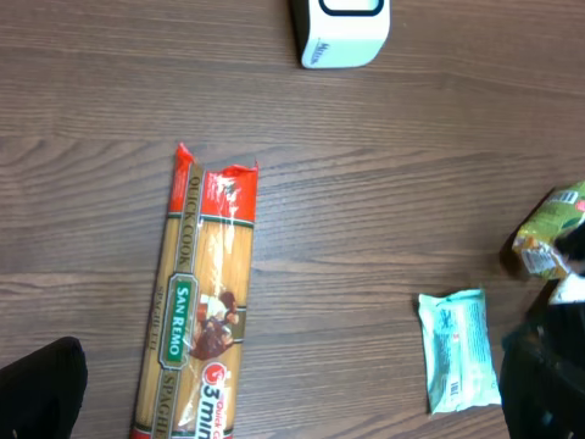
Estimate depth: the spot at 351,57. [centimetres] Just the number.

43.5

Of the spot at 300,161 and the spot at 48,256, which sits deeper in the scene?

spot at 300,161

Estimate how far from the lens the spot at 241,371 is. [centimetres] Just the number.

37.5

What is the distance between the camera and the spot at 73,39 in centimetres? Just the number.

38.1

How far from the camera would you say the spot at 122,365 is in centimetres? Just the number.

34.8

